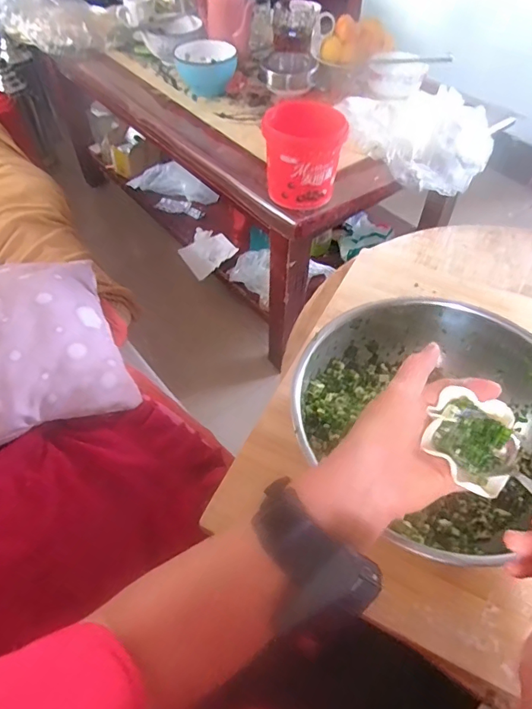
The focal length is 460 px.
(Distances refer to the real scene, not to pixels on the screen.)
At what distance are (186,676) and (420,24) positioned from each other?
2491 mm

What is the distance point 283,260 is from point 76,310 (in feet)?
1.30

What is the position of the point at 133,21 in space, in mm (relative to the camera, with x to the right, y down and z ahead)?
(-359, -907, 1241)

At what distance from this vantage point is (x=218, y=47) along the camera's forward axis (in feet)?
3.54

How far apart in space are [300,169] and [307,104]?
4.13 inches

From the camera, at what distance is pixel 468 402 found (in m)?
0.35

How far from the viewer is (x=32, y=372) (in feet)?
1.95

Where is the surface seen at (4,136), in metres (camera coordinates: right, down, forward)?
(-0.616, -0.514, 1.074)

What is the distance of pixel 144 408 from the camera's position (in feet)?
2.10

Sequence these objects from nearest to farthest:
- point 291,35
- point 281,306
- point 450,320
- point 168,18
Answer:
point 450,320, point 281,306, point 291,35, point 168,18

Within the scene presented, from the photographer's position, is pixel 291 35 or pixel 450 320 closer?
pixel 450 320

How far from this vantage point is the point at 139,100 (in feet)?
3.55

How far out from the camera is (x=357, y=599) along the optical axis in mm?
254

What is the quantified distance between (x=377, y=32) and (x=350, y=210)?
1.861ft

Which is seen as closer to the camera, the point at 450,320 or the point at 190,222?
the point at 450,320

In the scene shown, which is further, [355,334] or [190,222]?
[190,222]

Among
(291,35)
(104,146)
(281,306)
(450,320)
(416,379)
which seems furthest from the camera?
(104,146)

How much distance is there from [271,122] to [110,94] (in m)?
0.64

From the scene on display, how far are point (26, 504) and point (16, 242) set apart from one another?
21.32 inches

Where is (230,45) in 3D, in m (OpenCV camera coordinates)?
(-0.085, -0.735, 1.084)

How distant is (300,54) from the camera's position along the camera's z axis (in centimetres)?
116.6

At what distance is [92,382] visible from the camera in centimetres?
61.9

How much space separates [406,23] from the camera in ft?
6.55
